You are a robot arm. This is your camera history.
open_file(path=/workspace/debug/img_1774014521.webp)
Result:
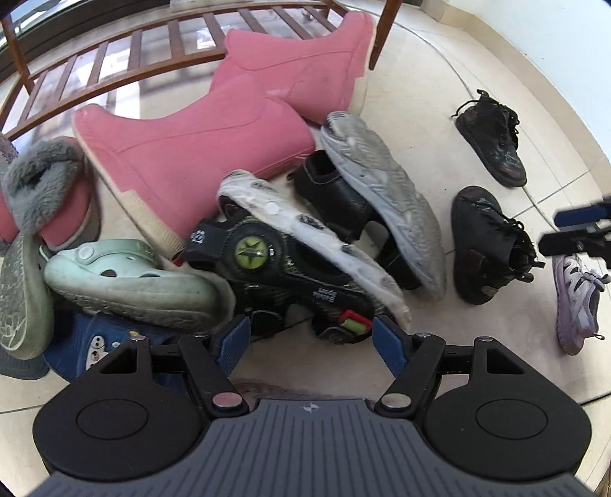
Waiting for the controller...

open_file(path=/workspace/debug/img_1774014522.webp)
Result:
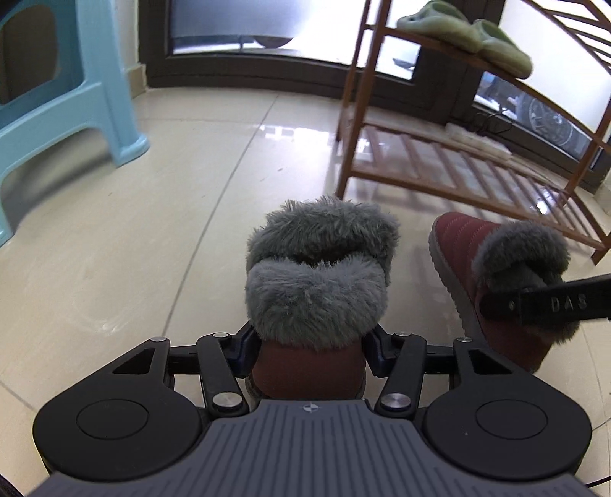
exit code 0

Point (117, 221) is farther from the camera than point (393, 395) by 26.1 centimeters.
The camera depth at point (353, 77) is 45.8 centimeters.
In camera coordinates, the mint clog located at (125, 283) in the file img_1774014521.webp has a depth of 16.7 centimeters.
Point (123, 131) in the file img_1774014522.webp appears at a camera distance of 39.3 centimeters.
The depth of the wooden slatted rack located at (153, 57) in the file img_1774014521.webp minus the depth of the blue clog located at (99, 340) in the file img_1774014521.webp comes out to 16.7 centimeters.
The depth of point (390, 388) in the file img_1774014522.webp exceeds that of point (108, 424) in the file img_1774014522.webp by 2.3 centimeters.
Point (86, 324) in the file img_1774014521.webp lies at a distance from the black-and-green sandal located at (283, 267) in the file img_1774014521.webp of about 18.7 centimeters.
